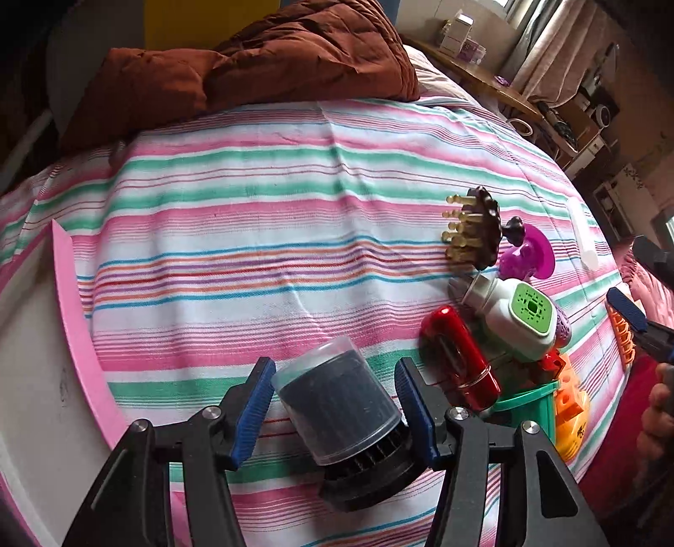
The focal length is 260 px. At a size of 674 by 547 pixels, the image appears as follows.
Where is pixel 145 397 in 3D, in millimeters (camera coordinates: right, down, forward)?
(-103, 57, 106)

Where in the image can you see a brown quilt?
(252, 72)

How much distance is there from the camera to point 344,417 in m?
0.090

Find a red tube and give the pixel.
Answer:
(458, 358)

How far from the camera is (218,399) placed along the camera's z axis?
0.379 feet

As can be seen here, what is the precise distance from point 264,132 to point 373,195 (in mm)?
123

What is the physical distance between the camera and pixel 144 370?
0.111 metres

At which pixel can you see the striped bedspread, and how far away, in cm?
(252,236), 16.0 cm

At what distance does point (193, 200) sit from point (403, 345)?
17.7 centimetres

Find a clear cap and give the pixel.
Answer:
[337, 404]

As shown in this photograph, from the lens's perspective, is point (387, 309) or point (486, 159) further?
point (486, 159)

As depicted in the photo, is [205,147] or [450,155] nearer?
[205,147]

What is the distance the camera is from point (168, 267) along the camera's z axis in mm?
135

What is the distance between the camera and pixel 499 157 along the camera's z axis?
0.979 ft

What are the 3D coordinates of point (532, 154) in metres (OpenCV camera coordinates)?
(0.422, -0.299, 0.369)

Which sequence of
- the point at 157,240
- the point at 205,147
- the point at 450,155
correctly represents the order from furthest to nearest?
the point at 450,155 → the point at 205,147 → the point at 157,240

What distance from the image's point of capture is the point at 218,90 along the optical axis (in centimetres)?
18.2

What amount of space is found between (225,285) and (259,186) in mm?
84

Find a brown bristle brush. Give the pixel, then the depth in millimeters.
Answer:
[476,229], 157 millimeters

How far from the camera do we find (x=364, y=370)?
0.102m

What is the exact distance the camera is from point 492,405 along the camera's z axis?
130mm

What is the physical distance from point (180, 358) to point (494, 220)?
0.694ft
